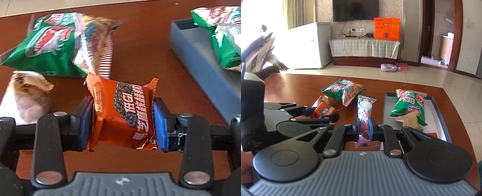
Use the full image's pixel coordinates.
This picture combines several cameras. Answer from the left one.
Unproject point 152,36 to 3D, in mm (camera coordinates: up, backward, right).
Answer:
(94, -377, 50)

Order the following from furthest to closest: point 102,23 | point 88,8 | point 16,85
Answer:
point 88,8, point 102,23, point 16,85

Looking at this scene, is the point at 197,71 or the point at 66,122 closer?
the point at 66,122

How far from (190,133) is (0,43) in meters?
0.355

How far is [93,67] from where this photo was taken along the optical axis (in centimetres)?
25.6

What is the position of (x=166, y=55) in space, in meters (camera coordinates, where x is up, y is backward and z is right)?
(0.058, -0.341, 0.065)

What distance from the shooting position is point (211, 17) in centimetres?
29.2

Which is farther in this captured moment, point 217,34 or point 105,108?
point 217,34

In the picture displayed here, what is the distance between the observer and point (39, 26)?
270mm

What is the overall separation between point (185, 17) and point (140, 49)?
5.49 inches

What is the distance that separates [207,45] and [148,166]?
0.683 ft

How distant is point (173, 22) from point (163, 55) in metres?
0.047

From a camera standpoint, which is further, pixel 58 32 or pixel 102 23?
pixel 102 23

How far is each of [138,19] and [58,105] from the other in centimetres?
23.1

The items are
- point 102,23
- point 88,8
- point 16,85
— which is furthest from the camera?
point 88,8

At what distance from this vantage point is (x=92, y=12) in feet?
1.427

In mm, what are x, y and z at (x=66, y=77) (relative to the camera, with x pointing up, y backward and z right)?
(24, -306, -67)

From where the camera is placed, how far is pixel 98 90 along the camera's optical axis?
142mm

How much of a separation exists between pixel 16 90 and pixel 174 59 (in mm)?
211

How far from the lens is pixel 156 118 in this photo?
136 mm

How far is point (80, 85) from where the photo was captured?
29.7 cm

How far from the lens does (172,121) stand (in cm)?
11.7

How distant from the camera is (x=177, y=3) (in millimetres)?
468
